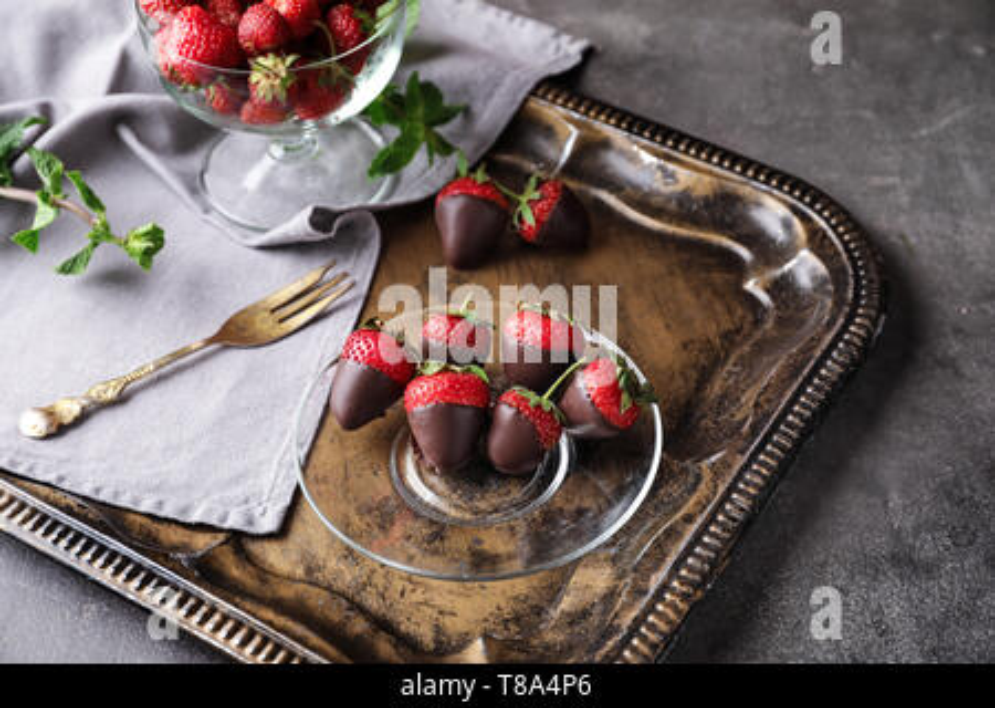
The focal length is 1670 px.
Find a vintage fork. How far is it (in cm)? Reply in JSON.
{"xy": [231, 332], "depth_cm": 69.5}
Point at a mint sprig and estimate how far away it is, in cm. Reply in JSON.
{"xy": [410, 125], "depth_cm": 75.1}
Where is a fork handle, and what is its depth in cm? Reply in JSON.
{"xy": [93, 397], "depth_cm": 67.0}
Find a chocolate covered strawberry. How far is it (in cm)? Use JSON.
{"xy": [368, 375], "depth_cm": 63.1}
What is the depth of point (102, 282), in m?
0.716
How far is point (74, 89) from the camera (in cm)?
78.7
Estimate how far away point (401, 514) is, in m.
0.629
